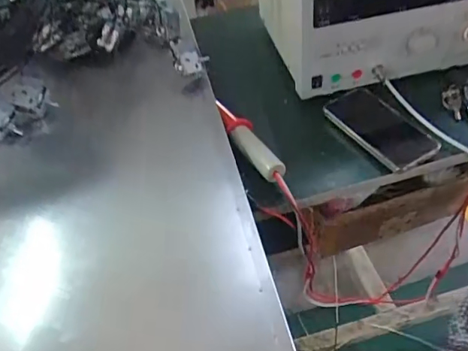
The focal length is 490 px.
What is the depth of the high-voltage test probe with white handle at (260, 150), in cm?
64.6
